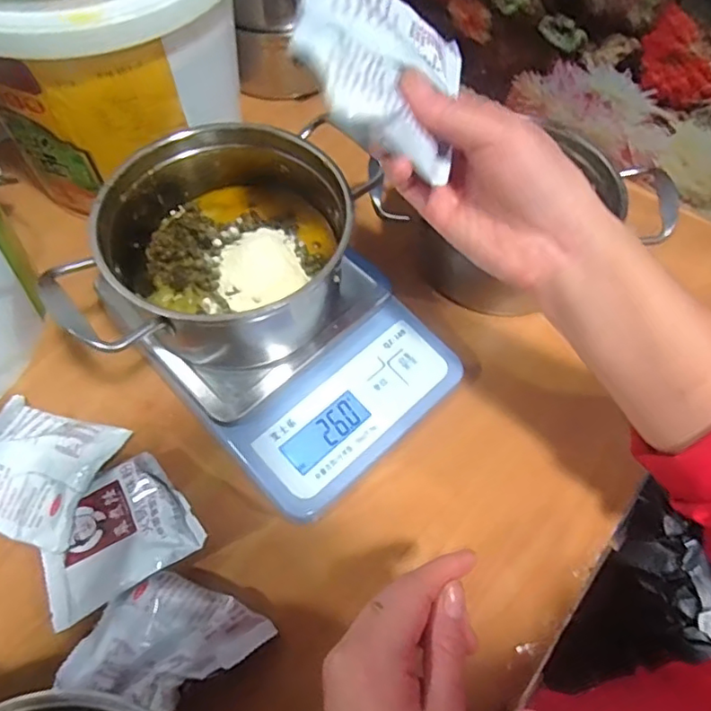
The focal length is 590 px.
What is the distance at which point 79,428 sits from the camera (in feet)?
1.23

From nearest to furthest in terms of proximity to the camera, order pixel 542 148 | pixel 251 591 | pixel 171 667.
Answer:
pixel 542 148 → pixel 171 667 → pixel 251 591

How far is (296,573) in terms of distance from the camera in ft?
1.18

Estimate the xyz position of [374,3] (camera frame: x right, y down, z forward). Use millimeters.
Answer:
(9, -166, 277)

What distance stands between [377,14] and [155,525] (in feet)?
0.97

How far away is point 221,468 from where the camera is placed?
38.4 centimetres

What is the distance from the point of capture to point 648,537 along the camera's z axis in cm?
47.2

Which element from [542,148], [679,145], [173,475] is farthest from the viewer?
[679,145]

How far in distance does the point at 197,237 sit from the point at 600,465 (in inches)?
11.78

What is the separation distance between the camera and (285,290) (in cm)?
35.9

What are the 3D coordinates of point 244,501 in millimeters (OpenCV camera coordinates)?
(-71, 93, 375)

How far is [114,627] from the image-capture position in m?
0.31

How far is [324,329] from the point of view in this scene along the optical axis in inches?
15.23

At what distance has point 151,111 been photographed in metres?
0.40

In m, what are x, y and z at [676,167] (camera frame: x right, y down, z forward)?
(0.268, -0.157, 0.499)

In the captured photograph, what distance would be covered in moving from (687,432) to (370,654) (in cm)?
18.3

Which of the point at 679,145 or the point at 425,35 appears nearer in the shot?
the point at 425,35

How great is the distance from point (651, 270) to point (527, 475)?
0.523ft

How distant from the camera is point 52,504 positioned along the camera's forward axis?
0.35 metres

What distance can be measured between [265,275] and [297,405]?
0.291 ft

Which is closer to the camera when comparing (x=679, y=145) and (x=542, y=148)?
(x=542, y=148)

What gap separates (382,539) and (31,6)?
35.8cm

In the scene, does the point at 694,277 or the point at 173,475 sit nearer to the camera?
the point at 173,475
